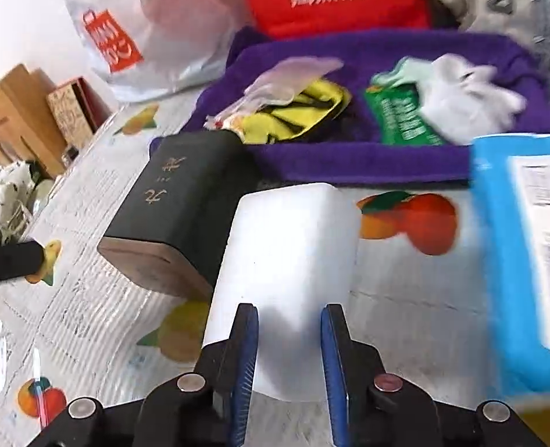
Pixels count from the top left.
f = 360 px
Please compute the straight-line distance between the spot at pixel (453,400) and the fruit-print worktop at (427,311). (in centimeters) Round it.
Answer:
about 6 cm
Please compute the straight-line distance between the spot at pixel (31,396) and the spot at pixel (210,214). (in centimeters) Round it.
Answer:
about 25 cm
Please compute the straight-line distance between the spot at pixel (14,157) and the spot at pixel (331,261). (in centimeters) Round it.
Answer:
about 139 cm
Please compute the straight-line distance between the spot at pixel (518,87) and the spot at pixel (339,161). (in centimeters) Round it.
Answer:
about 19 cm
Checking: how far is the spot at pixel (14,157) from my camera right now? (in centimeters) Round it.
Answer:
about 106 cm
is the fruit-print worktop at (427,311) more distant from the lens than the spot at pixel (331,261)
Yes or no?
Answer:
yes
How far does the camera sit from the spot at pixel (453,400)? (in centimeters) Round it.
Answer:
about 16 cm
